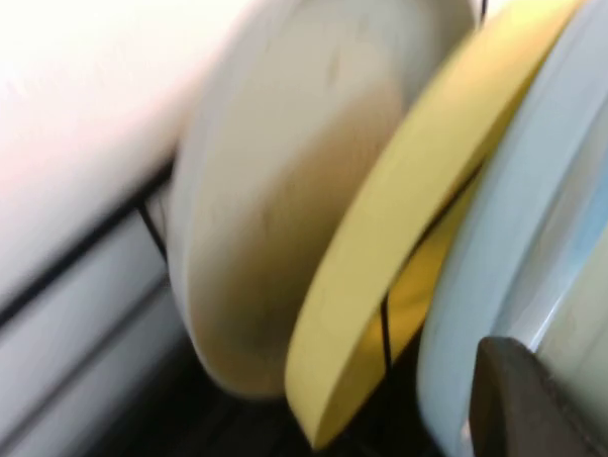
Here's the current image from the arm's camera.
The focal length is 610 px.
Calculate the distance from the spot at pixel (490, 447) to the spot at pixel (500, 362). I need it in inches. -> About 0.6 in.
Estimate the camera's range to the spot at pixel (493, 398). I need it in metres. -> Somewhere near 0.101 m.
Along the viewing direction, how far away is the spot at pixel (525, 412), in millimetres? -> Close to 86 mm.
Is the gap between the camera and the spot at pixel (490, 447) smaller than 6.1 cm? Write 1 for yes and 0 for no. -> 0
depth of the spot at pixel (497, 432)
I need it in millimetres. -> Depth: 97 mm.
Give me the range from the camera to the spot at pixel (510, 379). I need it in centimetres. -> Roughly 9.5 cm.
